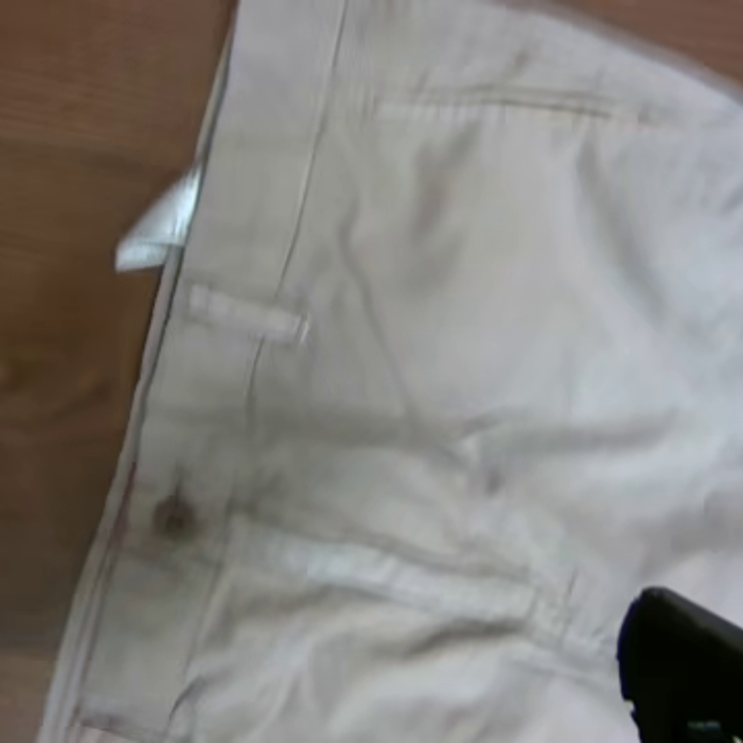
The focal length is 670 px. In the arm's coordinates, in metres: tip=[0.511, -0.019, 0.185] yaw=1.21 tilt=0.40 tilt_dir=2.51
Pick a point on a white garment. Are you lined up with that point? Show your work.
White garment: pixel (558, 362)
Going straight down, the gripper lands at: (256, 422)
Error right in the image ≈ 0.133 m
Error up in the image ≈ 0.027 m
Image right, in the arm's axes = (cos(yaw), sin(yaw)) = (cos(1.21), sin(1.21)) = (0.353, 0.936)
Image up, in the arm's axes = (-sin(yaw), cos(yaw)) = (-0.936, 0.353)
Move = error right × image right + error up × image up = 0.133 × (0.353, 0.936) + 0.027 × (-0.936, 0.353) = (0.022, 0.134) m
Goal = tip + move = (0.511, -0.019) + (0.022, 0.134) = (0.533, 0.115) m
Length of the move = √(0.022² + 0.134²) = 0.136 m
Lined up (within 0.02 m)? 0.136 ≥ 0.02, so no
